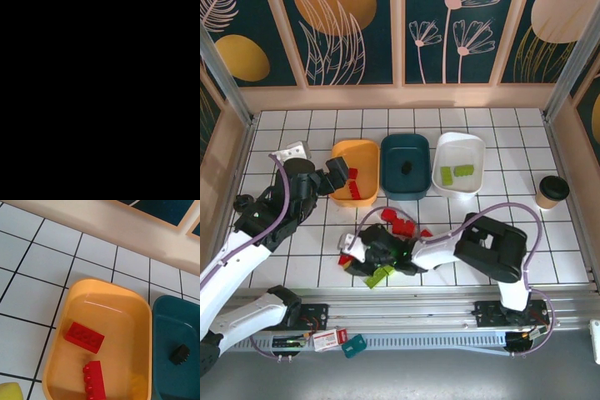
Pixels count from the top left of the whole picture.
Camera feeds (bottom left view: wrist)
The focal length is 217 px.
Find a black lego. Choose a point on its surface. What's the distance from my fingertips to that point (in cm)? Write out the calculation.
Where the fingertips would meet: at (128, 393), depth ~ 9.4 cm
Black lego: at (180, 354), depth ~ 43.5 cm
Ahead = object depth - fingertip depth = 43.5 - 9.4 = 34.1 cm
Right of the fingertips ~ 10.9 cm
Down from the fingertips ~ 4.6 cm
Distance = sqrt(ahead**2 + right**2 + down**2) = sqrt(34.1**2 + 10.9**2 + 4.6**2) = 36.1 cm
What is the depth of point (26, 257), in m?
0.463
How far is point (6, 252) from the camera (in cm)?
45.0
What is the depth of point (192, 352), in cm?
49.1
